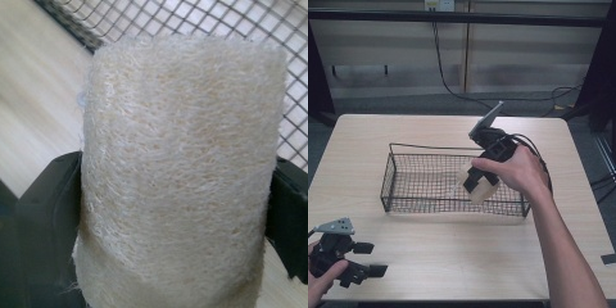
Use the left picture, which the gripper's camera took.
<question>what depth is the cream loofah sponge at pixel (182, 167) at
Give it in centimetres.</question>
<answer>6.8 cm</answer>
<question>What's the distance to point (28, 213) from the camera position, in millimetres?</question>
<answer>65 mm</answer>
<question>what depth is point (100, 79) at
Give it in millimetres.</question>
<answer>70 mm</answer>
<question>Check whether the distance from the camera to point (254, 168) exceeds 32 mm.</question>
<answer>Yep</answer>
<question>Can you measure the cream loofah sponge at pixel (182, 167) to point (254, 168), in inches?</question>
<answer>0.8 in</answer>
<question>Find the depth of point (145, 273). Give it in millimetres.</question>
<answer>74 mm</answer>
